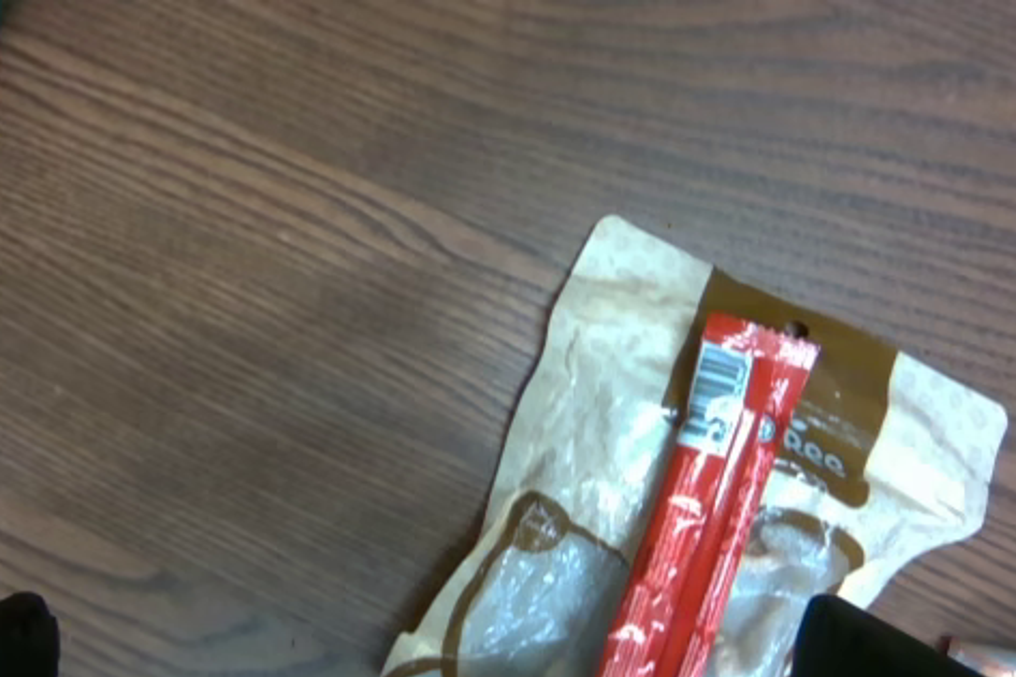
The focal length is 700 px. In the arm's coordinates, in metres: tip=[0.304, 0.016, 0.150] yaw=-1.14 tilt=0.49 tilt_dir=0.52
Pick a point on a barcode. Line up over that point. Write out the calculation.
Barcode: pixel (722, 364)
Going straight down, the gripper lands at: (433, 497)
Error right in the image ≈ 0.089 m
Error up in the image ≈ 0.047 m
Image right, in the arm's axes = (cos(yaw), sin(yaw)) = (cos(-1.14), sin(-1.14)) = (0.418, -0.909)
Image up, in the arm's axes = (-sin(yaw), cos(yaw)) = (0.909, 0.418)
Move = error right × image right + error up × image up = 0.089 × (0.418, -0.909) + 0.047 × (0.909, 0.418) = (0.080, -0.061) m
New position = tip + move = (0.304, 0.016) + (0.080, -0.061) = (0.384, -0.045) m
Distance to move = √(0.080² + (-0.061)²) = 0.101 m
Lined up already (within 0.02 m)? 0.101 ≥ 0.02, so no
